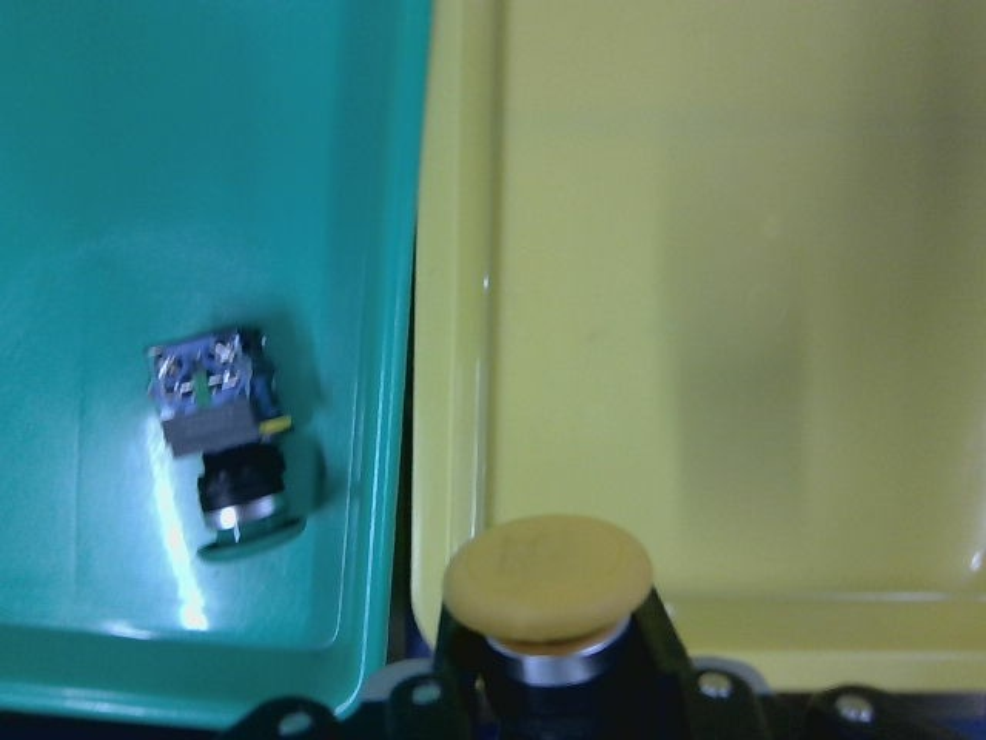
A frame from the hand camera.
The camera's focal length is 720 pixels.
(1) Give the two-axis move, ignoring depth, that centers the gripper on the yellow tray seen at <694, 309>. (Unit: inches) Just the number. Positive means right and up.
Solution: 2.5, 2.7
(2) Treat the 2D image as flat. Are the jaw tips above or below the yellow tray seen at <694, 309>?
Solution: below
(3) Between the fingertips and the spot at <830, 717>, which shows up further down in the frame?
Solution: the spot at <830, 717>
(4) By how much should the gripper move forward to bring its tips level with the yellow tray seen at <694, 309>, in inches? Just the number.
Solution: 4.7
